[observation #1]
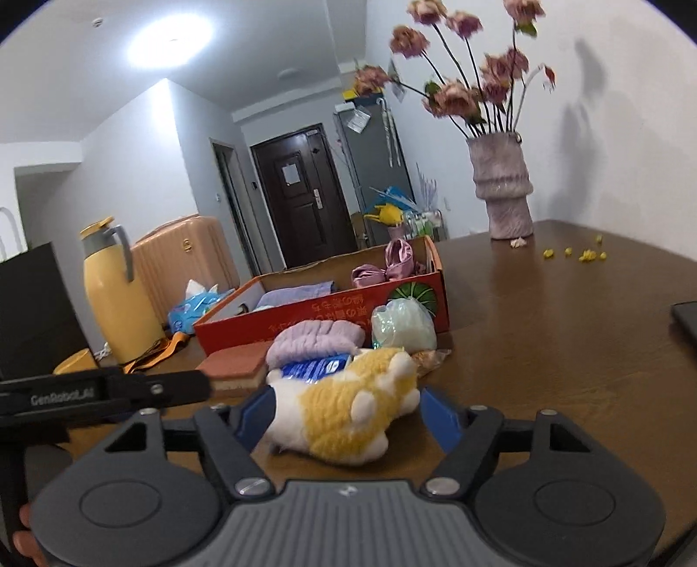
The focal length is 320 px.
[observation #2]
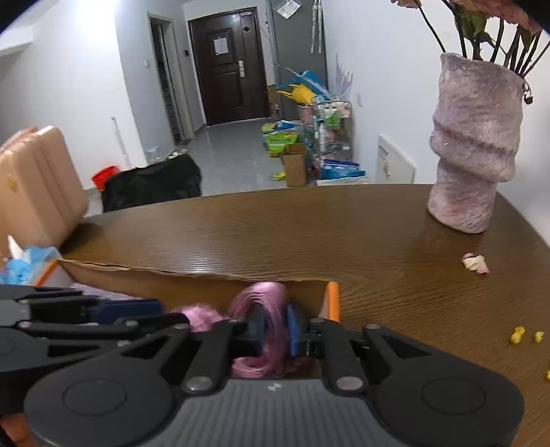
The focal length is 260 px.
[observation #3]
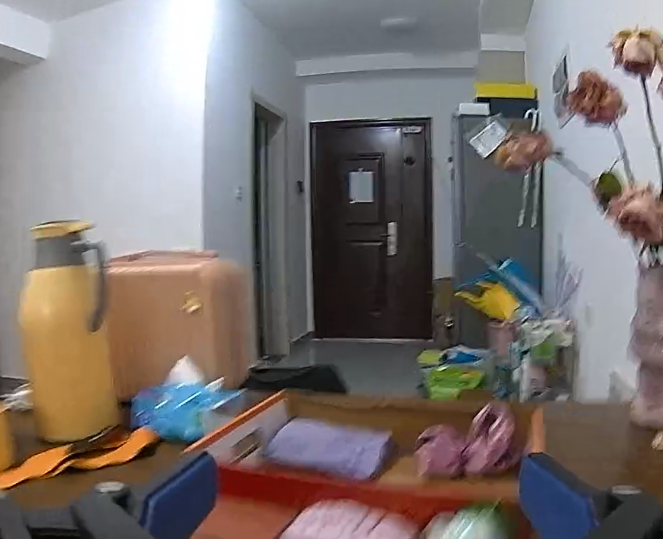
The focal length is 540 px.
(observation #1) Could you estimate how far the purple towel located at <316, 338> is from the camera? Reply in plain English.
Depth: 34.0 centimeters.

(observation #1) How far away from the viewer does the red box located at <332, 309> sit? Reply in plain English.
Estimated at 36.4 centimeters.

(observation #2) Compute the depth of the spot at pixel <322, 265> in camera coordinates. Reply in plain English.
Looks like 28.7 centimeters.

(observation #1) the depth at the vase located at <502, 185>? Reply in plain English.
It's about 59.8 centimeters away.

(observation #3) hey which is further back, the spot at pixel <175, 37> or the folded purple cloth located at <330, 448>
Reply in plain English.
The farther one is the spot at pixel <175, 37>.

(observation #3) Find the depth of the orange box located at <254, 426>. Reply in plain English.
I'd say 61.5 centimeters.

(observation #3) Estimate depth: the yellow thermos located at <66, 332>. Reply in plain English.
Looks like 69.4 centimeters.

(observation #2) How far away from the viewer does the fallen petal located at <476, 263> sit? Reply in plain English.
That's 24.2 centimeters.

